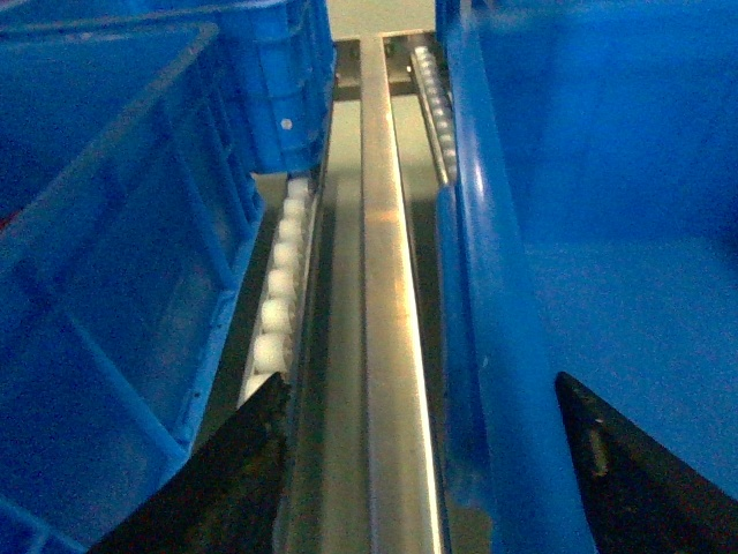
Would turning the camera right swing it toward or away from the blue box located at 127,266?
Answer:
away from
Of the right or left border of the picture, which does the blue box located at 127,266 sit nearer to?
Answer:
left
